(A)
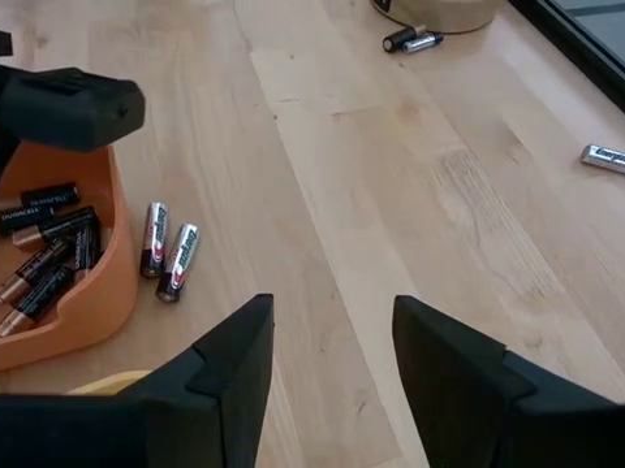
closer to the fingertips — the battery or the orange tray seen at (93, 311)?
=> orange tray
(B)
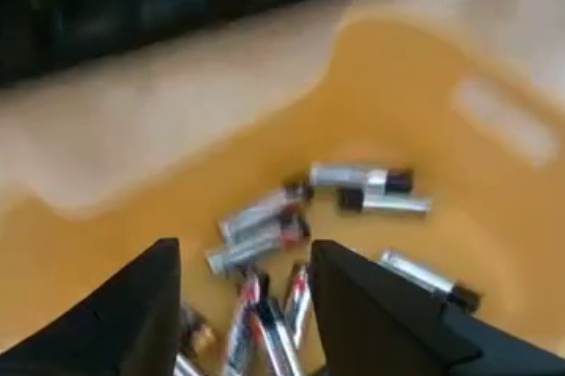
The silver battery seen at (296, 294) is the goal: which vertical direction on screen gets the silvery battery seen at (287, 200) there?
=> down
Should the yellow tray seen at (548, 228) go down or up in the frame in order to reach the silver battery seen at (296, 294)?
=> down
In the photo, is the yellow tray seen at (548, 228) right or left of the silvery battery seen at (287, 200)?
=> right
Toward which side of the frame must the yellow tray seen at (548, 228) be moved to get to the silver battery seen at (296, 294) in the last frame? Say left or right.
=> left
